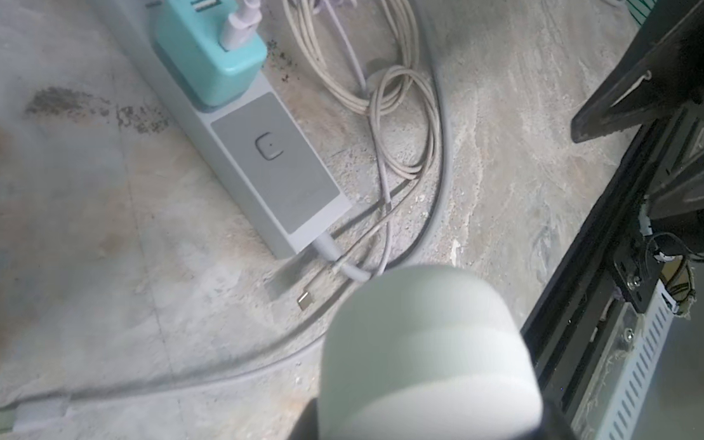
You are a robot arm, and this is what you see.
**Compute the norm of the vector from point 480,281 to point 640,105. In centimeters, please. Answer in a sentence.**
I'd say 17.0 centimeters.

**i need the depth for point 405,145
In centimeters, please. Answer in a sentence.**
Point 405,145 sits about 31.6 centimeters away.

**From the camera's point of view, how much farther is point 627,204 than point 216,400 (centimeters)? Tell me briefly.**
19.0 centimeters more distance.

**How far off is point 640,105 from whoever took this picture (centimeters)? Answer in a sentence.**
I'd estimate 18.9 centimeters.

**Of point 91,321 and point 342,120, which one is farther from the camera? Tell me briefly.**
point 342,120

